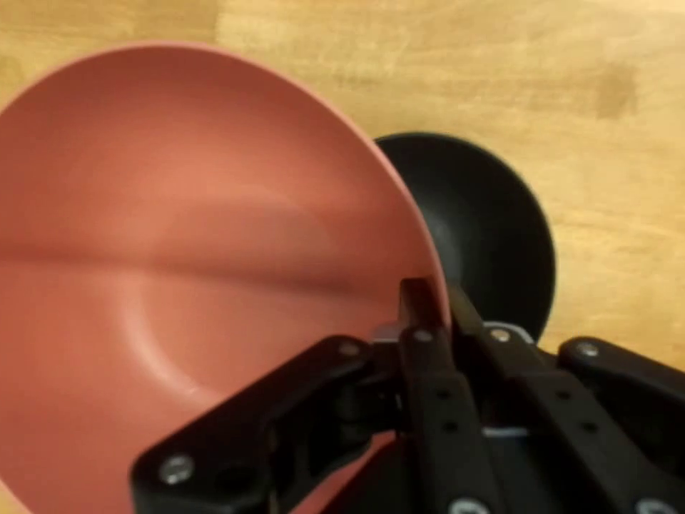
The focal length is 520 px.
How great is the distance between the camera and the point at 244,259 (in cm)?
21.9

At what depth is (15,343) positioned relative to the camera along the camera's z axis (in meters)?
0.19

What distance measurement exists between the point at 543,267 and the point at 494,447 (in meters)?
0.27

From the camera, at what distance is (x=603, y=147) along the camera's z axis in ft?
1.25

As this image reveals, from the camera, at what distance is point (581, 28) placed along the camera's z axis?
371 mm

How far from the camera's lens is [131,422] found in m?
0.21

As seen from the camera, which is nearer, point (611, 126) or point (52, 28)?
point (52, 28)

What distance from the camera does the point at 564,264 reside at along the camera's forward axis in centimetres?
39.0

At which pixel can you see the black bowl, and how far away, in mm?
(496,228), 355 mm

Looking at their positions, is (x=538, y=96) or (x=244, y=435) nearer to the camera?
(x=244, y=435)

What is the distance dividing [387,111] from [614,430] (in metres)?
0.31

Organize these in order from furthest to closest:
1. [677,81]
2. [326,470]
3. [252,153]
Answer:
1. [677,81]
2. [252,153]
3. [326,470]

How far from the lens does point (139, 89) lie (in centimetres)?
16.8

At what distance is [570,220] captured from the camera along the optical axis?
0.39 metres

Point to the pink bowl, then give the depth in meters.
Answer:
[218, 215], 0.214 meters

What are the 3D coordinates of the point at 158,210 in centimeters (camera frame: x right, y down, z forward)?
(-7.5, -1.9, 21.2)

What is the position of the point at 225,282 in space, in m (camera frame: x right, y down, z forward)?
(-0.050, 0.011, 0.222)

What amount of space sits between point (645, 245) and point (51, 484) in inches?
15.63

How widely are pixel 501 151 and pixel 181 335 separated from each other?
262mm
